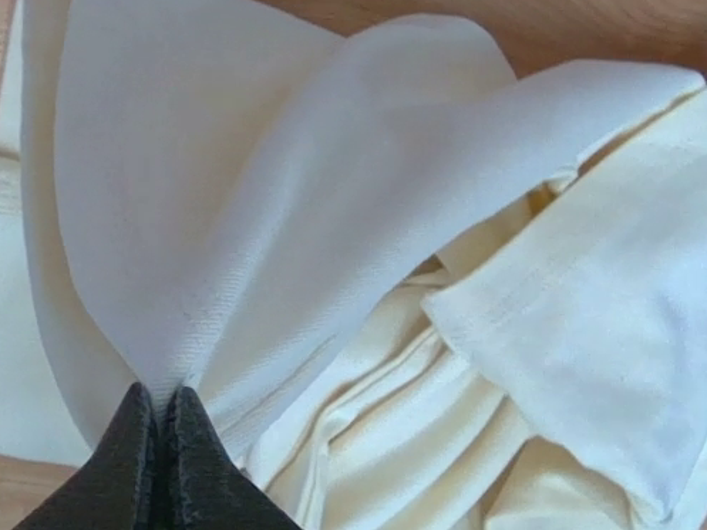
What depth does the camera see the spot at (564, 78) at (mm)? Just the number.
305
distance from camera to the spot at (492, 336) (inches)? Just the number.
13.5
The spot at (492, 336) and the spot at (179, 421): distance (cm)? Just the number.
22.9
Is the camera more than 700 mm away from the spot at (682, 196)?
No
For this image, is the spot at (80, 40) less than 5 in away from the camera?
No
